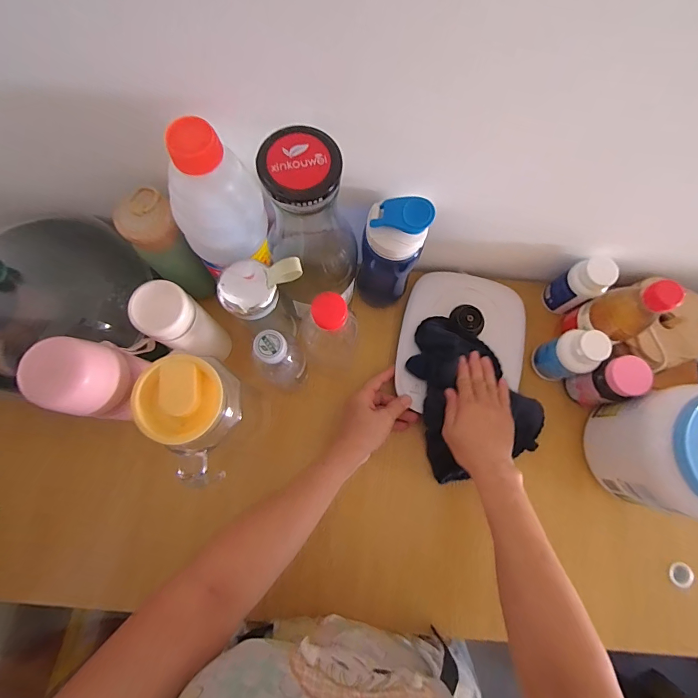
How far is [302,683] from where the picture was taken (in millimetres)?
274

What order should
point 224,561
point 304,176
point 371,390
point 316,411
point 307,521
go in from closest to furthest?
point 304,176, point 224,561, point 307,521, point 371,390, point 316,411

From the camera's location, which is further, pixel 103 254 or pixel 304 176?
pixel 103 254

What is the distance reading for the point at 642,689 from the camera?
3.694ft

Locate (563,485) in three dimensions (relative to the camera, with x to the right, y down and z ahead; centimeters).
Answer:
(29.2, 18.6, 53.3)

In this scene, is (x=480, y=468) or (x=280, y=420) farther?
(x=280, y=420)

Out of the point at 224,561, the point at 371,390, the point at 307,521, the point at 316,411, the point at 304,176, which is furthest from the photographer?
the point at 316,411

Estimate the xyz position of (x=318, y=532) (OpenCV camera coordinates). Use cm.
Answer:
(-4.1, 24.5, 52.5)

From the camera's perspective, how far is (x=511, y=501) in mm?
419

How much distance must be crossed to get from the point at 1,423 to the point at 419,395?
0.587 m

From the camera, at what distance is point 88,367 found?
12.17 inches

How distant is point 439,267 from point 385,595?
46.0 centimetres

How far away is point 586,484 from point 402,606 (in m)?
0.295

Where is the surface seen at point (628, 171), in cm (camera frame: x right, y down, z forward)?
(69.6, -44.0, 97.3)

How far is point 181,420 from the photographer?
337 mm

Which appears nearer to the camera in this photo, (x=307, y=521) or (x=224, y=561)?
(x=224, y=561)

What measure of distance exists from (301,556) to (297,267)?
38.4cm

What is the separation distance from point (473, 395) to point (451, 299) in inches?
5.53

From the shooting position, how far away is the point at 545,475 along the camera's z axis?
0.537m

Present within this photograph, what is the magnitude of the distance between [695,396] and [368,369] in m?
0.376

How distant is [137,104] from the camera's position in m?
0.628

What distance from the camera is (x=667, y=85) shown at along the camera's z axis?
881 mm

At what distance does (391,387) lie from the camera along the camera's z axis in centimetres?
53.6
